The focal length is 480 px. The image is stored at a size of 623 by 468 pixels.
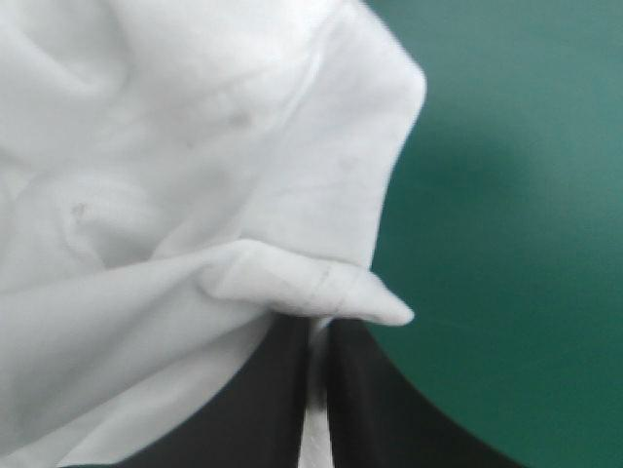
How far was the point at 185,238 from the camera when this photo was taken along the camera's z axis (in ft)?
0.34

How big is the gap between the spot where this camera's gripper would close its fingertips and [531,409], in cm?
5.8

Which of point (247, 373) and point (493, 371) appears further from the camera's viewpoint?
point (493, 371)

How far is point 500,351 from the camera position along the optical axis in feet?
0.37

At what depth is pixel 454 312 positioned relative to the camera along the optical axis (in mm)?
108

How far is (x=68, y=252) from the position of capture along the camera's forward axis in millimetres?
101

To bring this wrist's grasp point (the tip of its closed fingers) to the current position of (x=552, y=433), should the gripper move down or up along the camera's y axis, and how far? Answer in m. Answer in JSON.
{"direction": "down", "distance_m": 0.026}

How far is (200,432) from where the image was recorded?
67 millimetres

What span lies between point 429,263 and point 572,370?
4.9 cm

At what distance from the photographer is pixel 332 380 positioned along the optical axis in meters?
0.10

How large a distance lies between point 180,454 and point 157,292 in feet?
0.16

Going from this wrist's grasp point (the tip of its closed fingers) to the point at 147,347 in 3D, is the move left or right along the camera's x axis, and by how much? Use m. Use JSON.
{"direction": "left", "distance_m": 0.038}

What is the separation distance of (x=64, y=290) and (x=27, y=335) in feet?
0.04

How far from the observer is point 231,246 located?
104 millimetres

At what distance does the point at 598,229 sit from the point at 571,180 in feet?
0.04

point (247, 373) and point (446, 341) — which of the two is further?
point (446, 341)

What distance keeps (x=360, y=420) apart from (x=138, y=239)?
0.06 metres

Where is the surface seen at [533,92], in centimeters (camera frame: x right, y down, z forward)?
(3.8, -2.0, 8.3)

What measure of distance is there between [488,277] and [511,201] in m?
0.02

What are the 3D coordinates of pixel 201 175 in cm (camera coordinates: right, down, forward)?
(-2.2, -0.7, 9.8)

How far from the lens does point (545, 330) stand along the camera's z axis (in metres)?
0.11

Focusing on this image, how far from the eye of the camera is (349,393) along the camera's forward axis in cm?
8.0

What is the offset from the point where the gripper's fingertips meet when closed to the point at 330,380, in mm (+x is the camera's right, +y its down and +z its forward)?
(3, 4, -19)

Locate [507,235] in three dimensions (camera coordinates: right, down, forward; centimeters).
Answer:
(4.0, 0.5, 9.7)
